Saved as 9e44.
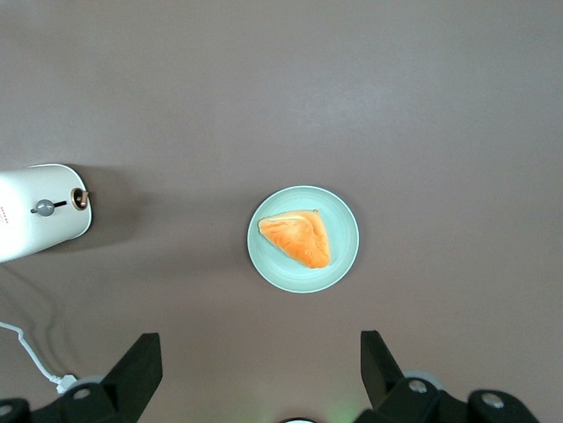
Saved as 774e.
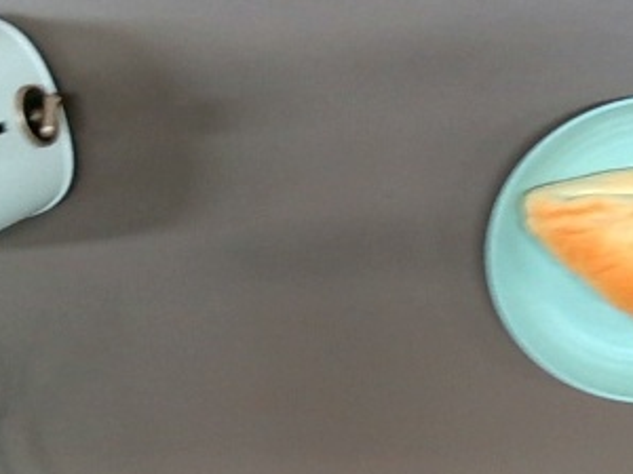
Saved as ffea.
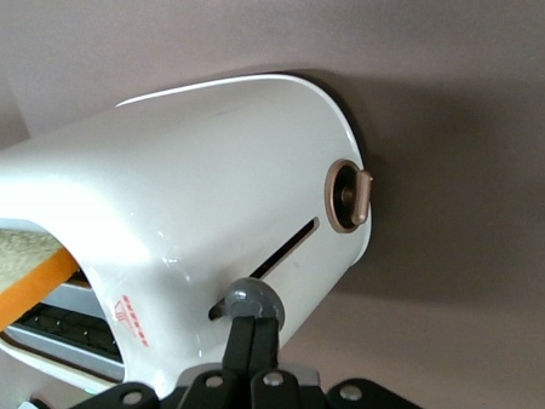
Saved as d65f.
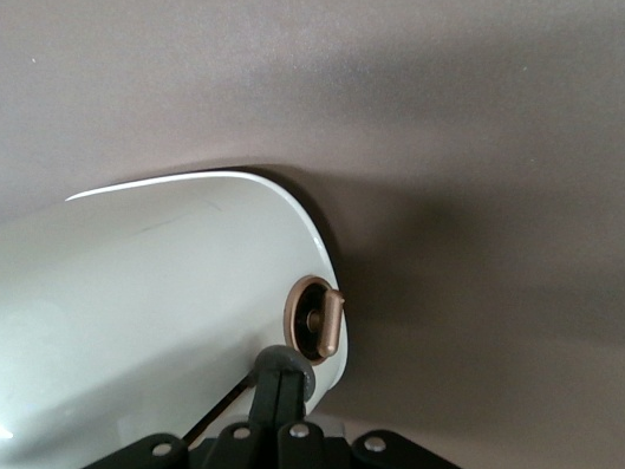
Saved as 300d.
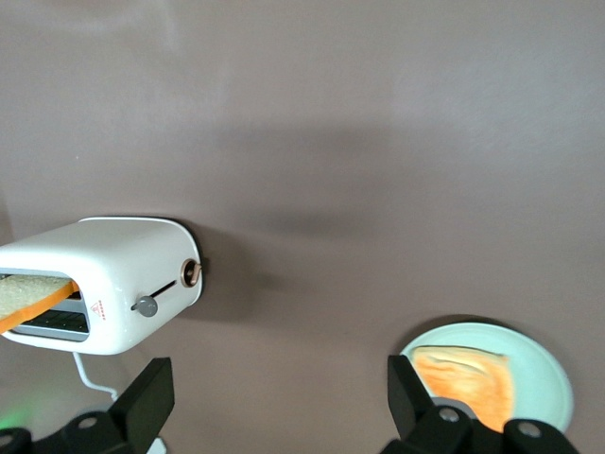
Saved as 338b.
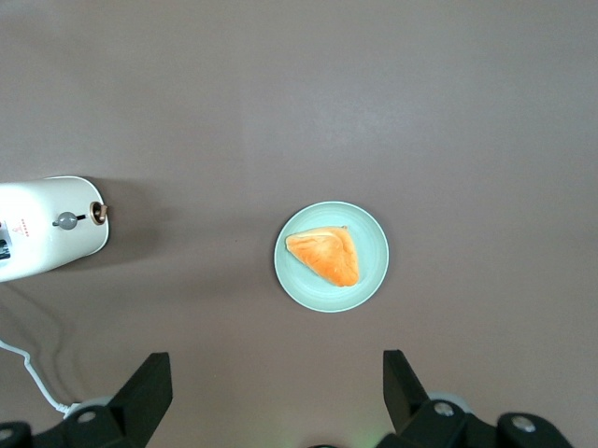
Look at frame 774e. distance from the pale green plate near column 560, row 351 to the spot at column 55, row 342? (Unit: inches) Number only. 15.1
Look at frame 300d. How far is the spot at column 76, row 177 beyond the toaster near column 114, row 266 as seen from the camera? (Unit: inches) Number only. 6.6
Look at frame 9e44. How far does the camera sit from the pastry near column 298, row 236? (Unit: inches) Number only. 22.9
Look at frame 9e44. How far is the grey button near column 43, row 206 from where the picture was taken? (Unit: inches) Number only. 18.7
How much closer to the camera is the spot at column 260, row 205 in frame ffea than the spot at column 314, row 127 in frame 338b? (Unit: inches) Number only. 16.2
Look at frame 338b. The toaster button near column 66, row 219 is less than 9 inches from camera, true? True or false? False
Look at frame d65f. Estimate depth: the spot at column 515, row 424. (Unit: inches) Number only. 8.6
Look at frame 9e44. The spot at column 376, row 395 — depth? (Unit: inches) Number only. 4.6
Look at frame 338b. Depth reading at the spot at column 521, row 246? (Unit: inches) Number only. 25.9
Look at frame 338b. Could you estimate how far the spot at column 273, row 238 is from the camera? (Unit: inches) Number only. 25.0
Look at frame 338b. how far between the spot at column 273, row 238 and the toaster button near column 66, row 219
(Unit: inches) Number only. 12.2
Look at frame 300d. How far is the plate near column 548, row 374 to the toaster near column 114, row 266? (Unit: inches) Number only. 20.0
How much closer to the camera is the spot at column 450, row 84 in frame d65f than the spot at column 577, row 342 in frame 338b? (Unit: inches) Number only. 20.3
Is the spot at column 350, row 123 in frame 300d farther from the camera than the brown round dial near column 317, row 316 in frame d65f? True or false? True
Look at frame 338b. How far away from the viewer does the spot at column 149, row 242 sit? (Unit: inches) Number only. 24.8
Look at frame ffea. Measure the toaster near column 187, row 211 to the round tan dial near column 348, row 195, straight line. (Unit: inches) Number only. 4.0
